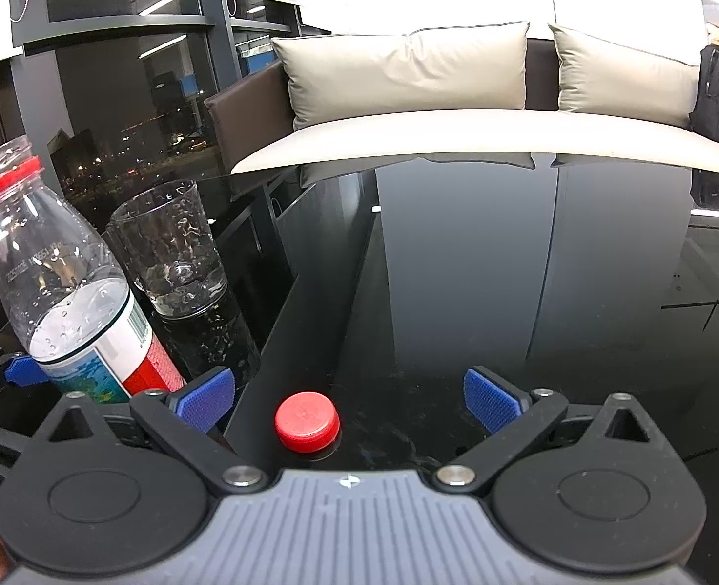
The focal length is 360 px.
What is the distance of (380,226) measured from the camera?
0.440 m

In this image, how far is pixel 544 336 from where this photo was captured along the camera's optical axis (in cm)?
24.8

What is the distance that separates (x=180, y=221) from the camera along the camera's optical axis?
9.57 inches

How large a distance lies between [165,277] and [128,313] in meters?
0.127

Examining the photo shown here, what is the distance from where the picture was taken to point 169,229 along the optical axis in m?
0.239

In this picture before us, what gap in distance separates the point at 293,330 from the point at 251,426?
99 millimetres

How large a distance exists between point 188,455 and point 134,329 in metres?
0.104

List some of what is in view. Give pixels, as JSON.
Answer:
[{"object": "black glass table", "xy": [450, 278]}, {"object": "red cap", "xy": [308, 420]}, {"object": "beige sofa", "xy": [450, 118]}]

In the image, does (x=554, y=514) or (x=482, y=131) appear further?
(x=482, y=131)

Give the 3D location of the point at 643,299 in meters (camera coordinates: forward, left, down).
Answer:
(0.260, -0.263, 0.008)

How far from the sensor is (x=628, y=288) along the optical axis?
0.277 metres

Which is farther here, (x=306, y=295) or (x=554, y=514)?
(x=306, y=295)

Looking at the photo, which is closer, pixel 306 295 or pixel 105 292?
pixel 105 292

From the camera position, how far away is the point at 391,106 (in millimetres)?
1268

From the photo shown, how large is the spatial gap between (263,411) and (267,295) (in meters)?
0.142

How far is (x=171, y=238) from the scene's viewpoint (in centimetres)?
24.3

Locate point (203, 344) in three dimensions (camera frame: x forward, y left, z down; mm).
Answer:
(289, 134, 45)

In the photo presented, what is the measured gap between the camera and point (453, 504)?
0.168ft
